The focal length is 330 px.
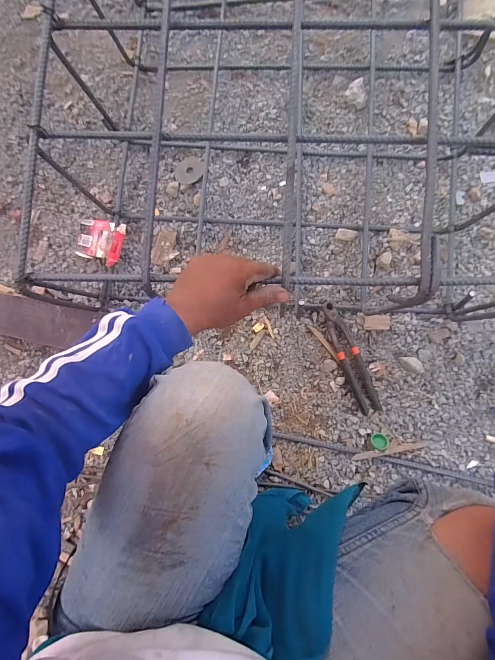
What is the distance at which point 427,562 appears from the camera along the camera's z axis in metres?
0.312

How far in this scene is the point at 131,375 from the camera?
1.042ft

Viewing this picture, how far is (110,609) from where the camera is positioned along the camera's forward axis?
12.09 inches

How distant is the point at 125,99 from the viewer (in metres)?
0.736

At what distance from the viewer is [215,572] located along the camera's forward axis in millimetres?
333

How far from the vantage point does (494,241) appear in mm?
641

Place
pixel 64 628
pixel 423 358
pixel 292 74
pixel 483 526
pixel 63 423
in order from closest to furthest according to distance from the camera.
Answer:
1. pixel 63 423
2. pixel 483 526
3. pixel 64 628
4. pixel 423 358
5. pixel 292 74

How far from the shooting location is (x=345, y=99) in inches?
26.70

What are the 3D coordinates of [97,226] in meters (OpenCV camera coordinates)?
(-0.312, -0.216, 0.696)

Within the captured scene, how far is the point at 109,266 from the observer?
68.0 centimetres

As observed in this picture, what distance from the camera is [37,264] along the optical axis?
72.0 cm

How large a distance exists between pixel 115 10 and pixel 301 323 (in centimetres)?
81.8

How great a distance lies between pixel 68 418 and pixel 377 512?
1.100ft

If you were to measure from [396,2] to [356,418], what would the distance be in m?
0.857

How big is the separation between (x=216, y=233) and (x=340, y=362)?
36.3 cm

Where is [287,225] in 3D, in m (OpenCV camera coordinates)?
(0.046, -0.123, 0.391)

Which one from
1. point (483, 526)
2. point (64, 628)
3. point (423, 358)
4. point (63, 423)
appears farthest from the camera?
point (423, 358)

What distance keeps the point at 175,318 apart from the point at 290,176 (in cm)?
22.3

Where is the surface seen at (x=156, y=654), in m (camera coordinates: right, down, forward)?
(-0.074, 0.266, 0.273)

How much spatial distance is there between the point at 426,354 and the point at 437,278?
301 mm

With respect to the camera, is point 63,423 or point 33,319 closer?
point 63,423

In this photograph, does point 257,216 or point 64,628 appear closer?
point 64,628
